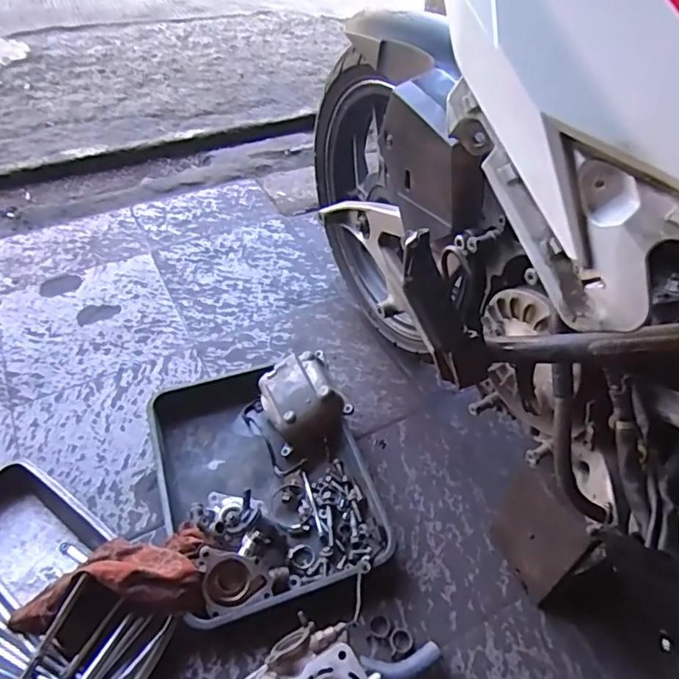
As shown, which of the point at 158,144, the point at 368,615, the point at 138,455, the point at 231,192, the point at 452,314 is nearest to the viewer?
the point at 452,314

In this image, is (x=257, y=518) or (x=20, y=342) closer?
(x=257, y=518)

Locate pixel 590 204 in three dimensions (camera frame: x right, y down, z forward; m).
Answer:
(0.132, -0.071, 0.289)

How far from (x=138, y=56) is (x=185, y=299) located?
4.378 feet

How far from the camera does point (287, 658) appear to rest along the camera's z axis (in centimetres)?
56.0

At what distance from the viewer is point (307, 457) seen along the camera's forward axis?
2.677ft

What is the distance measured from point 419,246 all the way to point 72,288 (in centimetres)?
88.5

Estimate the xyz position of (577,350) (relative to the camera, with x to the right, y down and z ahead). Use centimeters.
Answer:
(15.1, 0.7, 35.0)

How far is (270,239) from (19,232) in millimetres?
562

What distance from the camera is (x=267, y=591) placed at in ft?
2.207

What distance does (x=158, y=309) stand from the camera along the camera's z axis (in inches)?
40.31

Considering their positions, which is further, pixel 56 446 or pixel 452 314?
pixel 56 446

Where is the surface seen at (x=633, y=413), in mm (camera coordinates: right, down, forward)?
(252, 64, 474)

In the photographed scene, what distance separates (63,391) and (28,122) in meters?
1.061

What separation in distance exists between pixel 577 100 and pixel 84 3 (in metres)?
2.622

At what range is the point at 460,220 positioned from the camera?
56.1 centimetres

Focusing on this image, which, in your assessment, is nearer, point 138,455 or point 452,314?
point 452,314

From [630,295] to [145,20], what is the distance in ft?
8.022

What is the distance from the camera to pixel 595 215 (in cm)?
28.8

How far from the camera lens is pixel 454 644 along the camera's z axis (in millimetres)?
659

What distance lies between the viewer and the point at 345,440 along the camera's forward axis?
803 millimetres

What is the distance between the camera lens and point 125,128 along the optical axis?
1567 millimetres

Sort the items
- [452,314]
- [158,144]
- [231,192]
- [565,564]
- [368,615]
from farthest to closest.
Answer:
1. [158,144]
2. [231,192]
3. [368,615]
4. [565,564]
5. [452,314]
